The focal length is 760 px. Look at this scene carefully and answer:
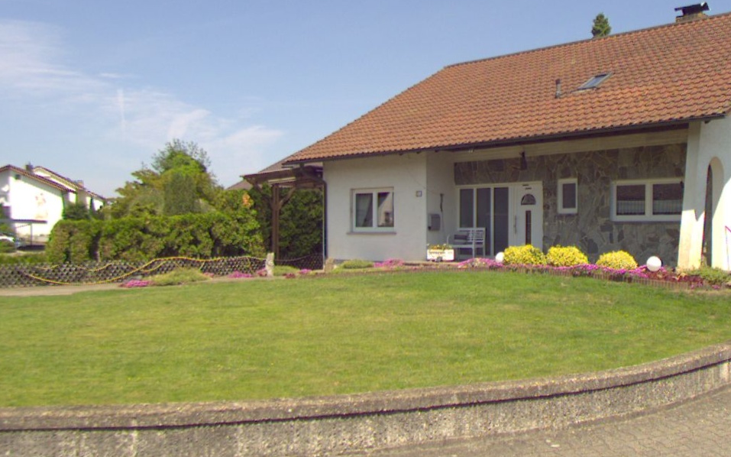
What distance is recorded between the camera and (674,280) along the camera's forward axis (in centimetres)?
1406

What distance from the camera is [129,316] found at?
12597 mm

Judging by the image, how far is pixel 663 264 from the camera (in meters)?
17.4

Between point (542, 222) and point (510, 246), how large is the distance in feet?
9.33

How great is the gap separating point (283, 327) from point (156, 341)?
1717 mm

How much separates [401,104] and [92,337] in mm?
17400

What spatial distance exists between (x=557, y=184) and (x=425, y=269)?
4.60 meters

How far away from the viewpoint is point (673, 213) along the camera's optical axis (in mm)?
17359

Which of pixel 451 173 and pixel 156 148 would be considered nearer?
pixel 451 173

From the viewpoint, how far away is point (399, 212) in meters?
22.3

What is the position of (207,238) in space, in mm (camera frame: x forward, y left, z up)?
(26343, 5252, -307)

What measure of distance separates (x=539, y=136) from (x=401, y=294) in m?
5.59

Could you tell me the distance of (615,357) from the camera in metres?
8.55

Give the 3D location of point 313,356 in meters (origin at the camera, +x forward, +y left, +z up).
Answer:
(8.70, 0.57, -1.39)

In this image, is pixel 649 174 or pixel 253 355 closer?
pixel 253 355

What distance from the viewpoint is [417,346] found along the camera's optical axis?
9197 mm

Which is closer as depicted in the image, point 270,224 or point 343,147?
point 343,147

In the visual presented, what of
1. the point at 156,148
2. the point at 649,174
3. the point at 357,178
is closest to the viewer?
the point at 649,174

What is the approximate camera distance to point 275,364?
8.33m

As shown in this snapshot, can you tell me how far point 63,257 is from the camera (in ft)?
76.7

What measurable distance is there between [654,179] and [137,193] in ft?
109

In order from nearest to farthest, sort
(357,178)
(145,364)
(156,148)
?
(145,364)
(357,178)
(156,148)

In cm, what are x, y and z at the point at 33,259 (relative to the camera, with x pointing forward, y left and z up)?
(2314, 952, -87)
